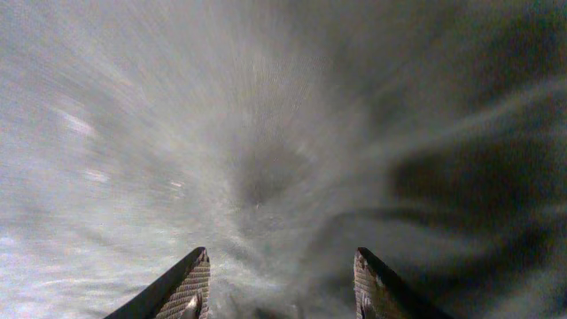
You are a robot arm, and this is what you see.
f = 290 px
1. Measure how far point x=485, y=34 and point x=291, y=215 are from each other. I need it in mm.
About 85 mm.
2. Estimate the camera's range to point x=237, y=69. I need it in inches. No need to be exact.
About 3 in.
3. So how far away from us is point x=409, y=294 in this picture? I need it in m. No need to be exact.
About 0.06 m.
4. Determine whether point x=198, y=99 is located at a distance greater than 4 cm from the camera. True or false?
True.
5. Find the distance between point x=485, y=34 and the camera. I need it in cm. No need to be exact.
About 8 cm.
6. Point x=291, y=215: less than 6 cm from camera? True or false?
False.
